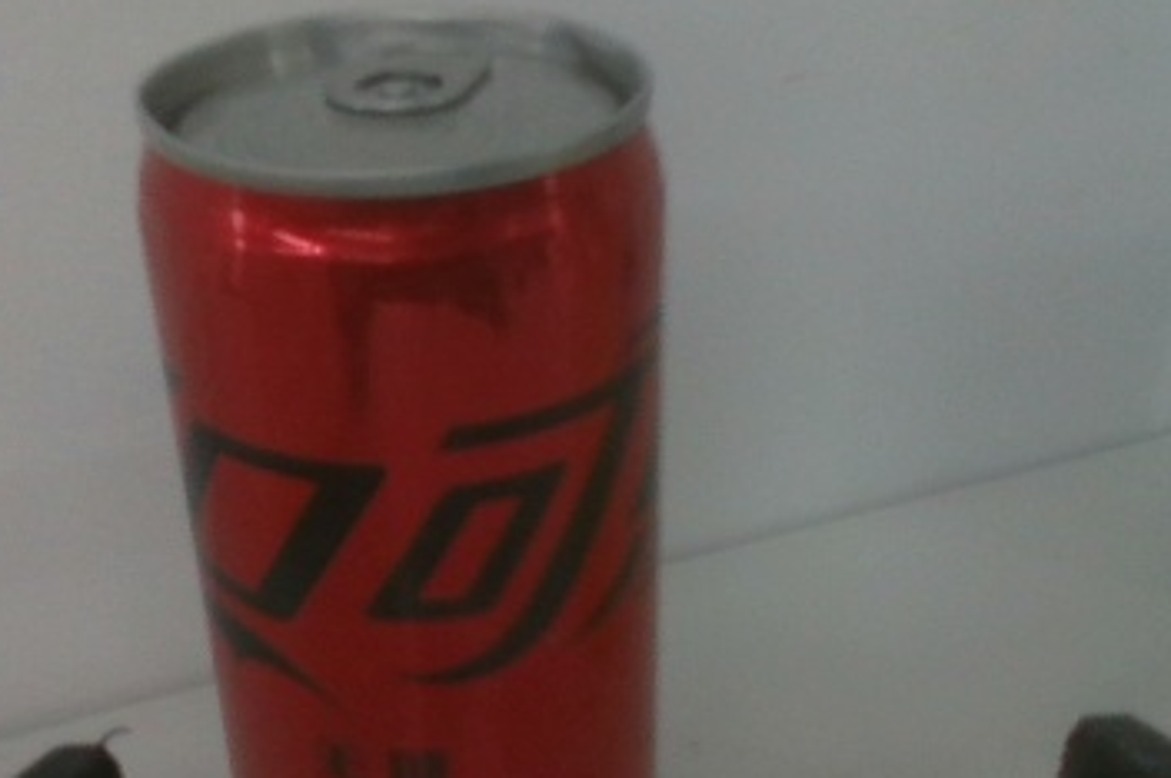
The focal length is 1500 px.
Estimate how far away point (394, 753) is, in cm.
16.5
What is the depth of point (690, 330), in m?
0.321
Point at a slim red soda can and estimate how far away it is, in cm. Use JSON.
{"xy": [400, 191], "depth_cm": 13.6}
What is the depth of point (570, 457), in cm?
15.5
